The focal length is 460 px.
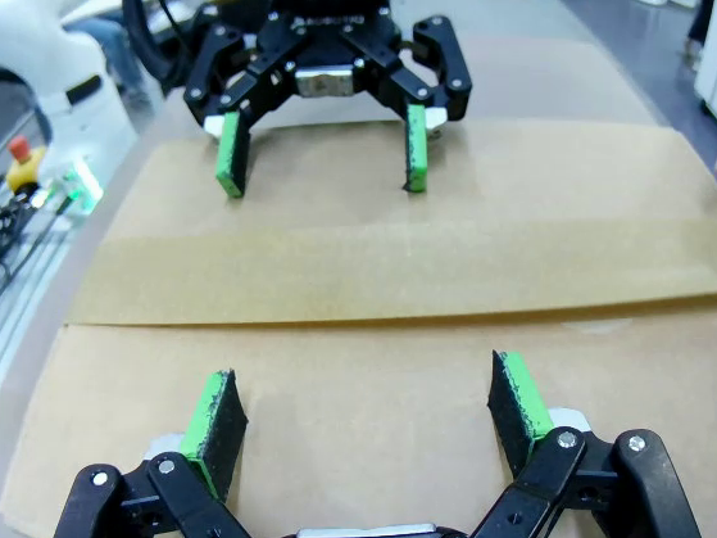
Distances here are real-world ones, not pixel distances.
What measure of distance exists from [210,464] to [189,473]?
14mm

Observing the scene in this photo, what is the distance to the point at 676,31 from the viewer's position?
2.773 m

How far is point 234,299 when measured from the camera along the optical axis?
0.612 feet

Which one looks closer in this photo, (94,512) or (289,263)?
(94,512)

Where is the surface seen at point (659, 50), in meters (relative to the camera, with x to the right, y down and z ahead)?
(2.071, -1.481, 2.483)

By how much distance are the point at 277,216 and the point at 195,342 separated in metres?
0.075

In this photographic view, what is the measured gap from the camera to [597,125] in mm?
256

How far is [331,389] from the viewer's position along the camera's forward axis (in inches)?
6.22

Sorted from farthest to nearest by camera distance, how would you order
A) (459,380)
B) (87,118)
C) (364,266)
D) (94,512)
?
(87,118)
(364,266)
(459,380)
(94,512)

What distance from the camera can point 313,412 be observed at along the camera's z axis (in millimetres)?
153

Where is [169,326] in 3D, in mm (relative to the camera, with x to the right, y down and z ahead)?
(-77, 24, 181)

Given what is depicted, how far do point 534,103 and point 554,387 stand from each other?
418 millimetres

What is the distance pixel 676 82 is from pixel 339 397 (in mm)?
3011

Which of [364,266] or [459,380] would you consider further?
[364,266]

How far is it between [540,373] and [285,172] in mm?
162

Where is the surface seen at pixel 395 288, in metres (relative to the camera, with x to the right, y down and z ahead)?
(0.015, 0.008, 0.184)

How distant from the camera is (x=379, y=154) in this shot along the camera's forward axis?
247 mm

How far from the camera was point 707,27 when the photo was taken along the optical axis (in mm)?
2114

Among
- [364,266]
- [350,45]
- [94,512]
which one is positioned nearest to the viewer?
[94,512]

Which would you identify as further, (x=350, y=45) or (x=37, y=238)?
(x=37, y=238)

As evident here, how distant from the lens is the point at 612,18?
2878mm

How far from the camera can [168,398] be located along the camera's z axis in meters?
0.157

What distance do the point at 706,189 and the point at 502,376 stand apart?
7.64 inches
